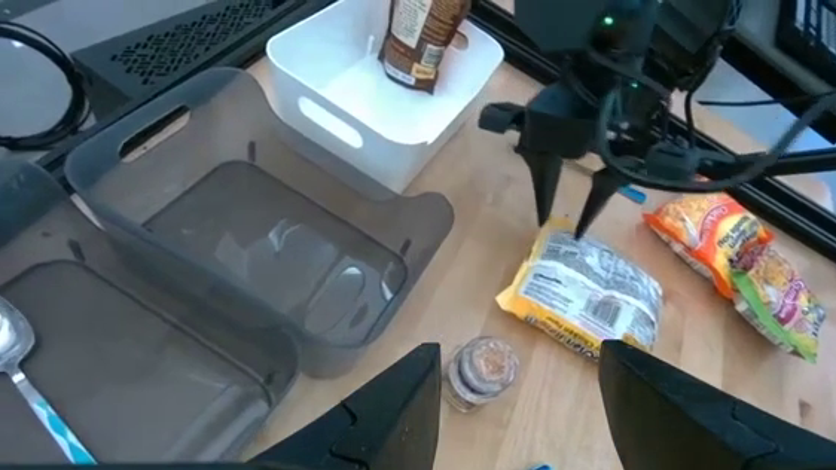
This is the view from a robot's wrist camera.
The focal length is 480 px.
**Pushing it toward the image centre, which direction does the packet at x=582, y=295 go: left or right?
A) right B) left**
B) left

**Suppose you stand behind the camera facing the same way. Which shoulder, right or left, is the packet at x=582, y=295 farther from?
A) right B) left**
B) left

